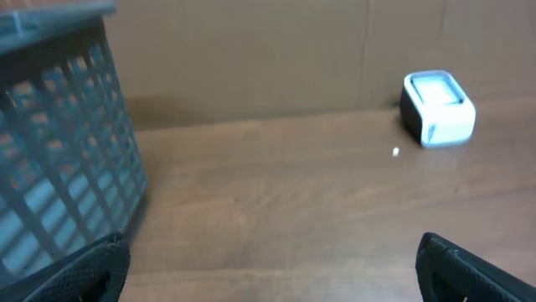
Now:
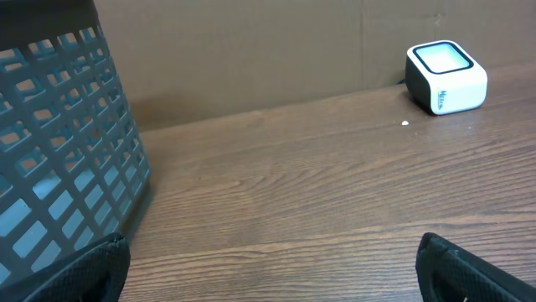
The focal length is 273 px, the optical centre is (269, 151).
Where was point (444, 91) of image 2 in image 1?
[434, 125]
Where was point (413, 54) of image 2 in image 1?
[409, 82]
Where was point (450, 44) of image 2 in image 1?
[445, 76]
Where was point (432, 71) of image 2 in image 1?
[425, 103]
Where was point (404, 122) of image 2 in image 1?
[395, 150]
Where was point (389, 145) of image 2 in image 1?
[379, 174]
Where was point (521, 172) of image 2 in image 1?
[496, 215]
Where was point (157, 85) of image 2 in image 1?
[155, 87]
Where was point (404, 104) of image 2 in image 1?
[397, 130]
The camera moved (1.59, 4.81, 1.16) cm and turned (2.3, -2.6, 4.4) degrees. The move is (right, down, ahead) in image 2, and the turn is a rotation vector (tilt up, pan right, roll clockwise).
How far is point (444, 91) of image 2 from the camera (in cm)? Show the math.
Same point in image 1: (434, 125)
Lens distortion: small
Corrected for the turn = (434, 125) rotated by (-2.3, 2.6, -4.4) degrees = (449, 122)
Shift in y = 122 - 91 = 31 px
Pixels from centre = 122 - 151 = -29 px
Depth = (focal length * move down - pixels from centre * move ahead) / shift = (273 * 4.81 - (-29) * 1.16) / 31 = (1313.13 - (-33.64)) / 31 = 1346.77 / 31 = 43.4 cm
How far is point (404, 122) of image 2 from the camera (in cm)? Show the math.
Same point in image 1: (395, 150)
Lens distortion: small
Corrected for the turn = (395, 150) rotated by (-2.3, 2.6, -4.4) degrees = (410, 151)
Shift in y = 151 - 122 = 29 px
Pixels from centre = 151 - 151 = 0 px
Depth = (focal length * move down - pixels from centre * move ahead) / shift = (273 * 4.81 - 0 * 1.16) / 29 = (1313.13 - 0) / 29 = 1313.13 / 29 = 45.3 cm
